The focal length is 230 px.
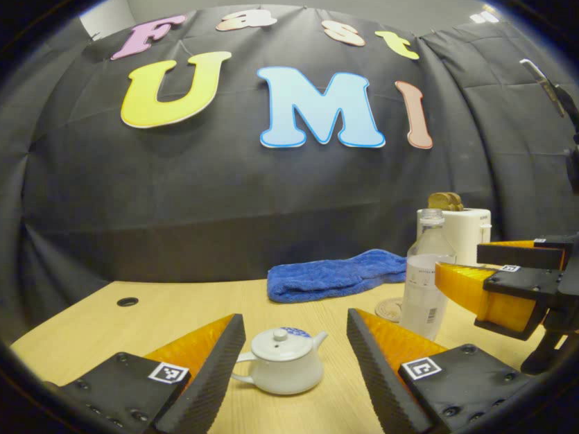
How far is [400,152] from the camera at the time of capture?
629mm

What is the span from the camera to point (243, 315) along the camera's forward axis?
0.381 meters

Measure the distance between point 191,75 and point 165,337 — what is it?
780 mm

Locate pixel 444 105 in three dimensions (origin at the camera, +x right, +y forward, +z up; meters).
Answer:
(0.640, 0.642, 0.532)

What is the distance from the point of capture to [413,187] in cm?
64.7

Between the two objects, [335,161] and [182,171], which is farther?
[335,161]

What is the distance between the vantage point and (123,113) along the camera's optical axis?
45.7cm

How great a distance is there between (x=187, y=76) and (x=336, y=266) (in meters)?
0.794

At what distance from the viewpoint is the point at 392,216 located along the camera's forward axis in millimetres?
641

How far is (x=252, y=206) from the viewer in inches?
22.21

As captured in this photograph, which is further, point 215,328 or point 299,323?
point 299,323

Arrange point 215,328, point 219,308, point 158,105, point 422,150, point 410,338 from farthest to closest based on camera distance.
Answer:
point 422,150 → point 158,105 → point 219,308 → point 215,328 → point 410,338

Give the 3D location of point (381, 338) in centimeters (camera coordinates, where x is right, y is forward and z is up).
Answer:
(4.8, 9.2, -7.2)

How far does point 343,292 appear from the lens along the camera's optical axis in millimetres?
443

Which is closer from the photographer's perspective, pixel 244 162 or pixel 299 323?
pixel 299 323

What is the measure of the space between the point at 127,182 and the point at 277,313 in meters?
0.543

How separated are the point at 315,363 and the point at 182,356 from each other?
0.519 feet

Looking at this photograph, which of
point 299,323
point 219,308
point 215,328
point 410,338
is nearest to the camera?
point 410,338

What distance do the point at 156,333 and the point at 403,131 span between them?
90.3cm

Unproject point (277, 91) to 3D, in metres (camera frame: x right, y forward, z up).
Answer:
(-0.038, 0.561, 0.426)

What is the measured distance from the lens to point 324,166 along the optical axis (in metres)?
0.590

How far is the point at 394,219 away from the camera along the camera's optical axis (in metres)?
0.644

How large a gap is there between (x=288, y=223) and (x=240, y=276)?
21.6 cm
